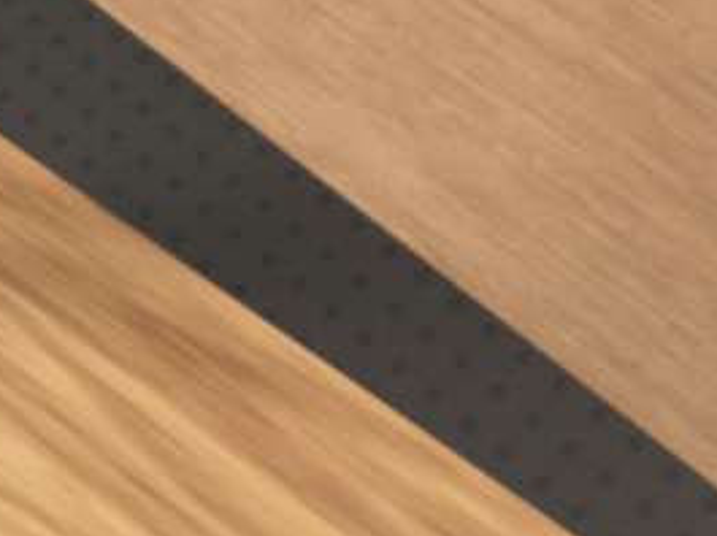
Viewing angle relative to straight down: 21°
